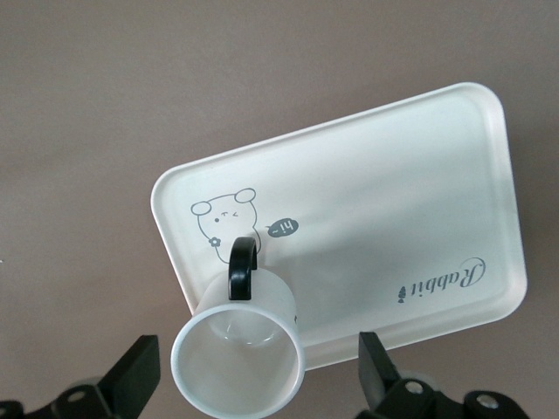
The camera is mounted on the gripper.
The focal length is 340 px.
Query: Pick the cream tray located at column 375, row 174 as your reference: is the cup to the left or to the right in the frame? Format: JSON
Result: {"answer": "left"}
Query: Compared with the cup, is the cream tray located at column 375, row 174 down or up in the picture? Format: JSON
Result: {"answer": "up"}
